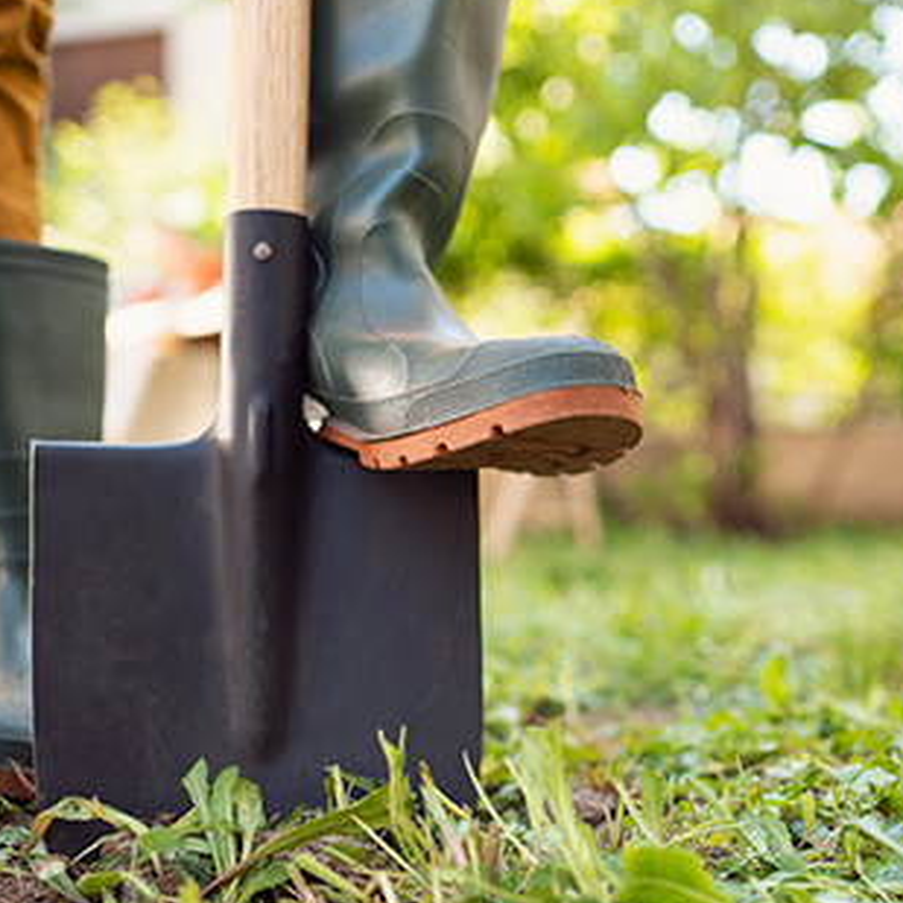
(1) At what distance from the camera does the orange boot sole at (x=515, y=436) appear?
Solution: 71.7 centimetres
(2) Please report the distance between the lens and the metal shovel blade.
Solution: 75.7 centimetres
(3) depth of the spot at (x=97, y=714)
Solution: 74.0 centimetres
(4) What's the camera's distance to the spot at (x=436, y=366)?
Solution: 74.1 centimetres
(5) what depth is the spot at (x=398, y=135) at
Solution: 82.0 centimetres
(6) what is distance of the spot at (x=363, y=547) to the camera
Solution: 78.5 centimetres
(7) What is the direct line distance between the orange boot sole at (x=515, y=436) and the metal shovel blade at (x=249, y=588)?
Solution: 15.9 centimetres
